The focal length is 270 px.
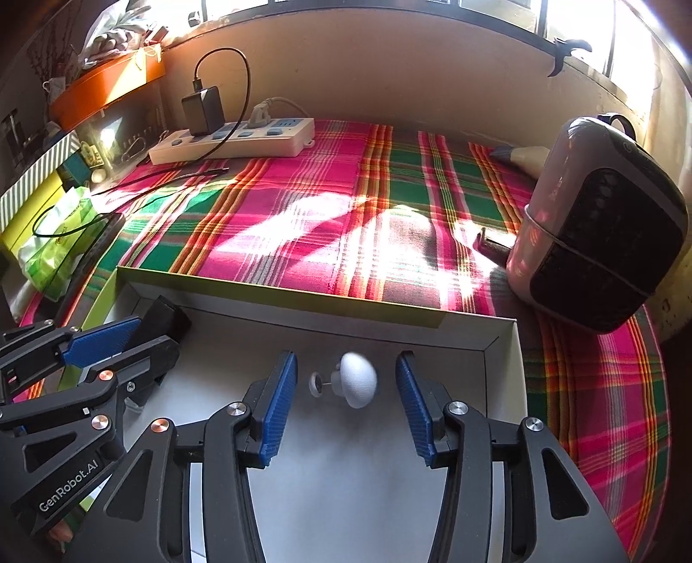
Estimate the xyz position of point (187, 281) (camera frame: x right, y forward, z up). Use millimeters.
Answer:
(-86, 128, 5)

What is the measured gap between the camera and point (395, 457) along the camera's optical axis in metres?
0.105

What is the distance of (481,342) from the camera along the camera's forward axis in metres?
0.126

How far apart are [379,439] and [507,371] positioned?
6.9 centimetres

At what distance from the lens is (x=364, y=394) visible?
0.349 feet

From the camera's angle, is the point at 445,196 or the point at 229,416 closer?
the point at 229,416

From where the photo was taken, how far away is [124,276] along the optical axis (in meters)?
0.136

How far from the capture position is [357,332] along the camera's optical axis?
0.135 m

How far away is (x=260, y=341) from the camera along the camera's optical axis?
0.139m

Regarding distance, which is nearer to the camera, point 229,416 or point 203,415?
point 229,416

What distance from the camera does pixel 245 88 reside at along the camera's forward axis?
338 millimetres

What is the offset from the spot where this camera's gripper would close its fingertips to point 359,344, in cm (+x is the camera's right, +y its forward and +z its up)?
(0.7, 0.9, 0.8)

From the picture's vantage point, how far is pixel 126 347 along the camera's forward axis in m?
0.107

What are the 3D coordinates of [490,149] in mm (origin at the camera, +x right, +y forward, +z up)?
(216, 310, 209)

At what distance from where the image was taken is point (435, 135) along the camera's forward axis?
0.318 meters

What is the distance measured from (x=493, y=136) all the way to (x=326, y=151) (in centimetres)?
27.0

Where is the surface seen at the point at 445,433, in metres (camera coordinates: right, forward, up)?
(0.031, 0.069, -0.044)

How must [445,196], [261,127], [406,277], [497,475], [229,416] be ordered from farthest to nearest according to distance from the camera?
[261,127], [445,196], [406,277], [497,475], [229,416]

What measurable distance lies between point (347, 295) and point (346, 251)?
1.41 inches

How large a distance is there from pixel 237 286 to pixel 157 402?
0.283 feet

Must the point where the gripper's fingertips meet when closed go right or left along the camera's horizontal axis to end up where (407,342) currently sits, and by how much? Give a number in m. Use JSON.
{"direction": "right", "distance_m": 0.032}

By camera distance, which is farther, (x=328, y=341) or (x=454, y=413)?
(x=328, y=341)

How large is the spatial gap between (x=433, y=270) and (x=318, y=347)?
0.092 meters

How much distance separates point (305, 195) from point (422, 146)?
0.611 ft

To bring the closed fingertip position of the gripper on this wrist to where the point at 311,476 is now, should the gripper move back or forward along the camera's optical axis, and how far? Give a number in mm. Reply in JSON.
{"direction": "back", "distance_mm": 29}

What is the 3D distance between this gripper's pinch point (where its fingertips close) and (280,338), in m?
0.039

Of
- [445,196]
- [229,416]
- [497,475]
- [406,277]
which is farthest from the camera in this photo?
[445,196]
